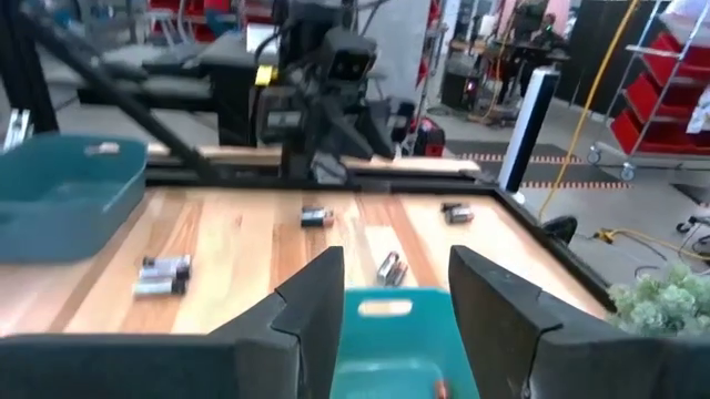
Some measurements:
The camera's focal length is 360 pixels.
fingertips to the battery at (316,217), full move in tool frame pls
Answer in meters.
0.07 to the left, 0.15 down, 0.38 forward
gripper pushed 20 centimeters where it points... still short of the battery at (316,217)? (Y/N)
Y
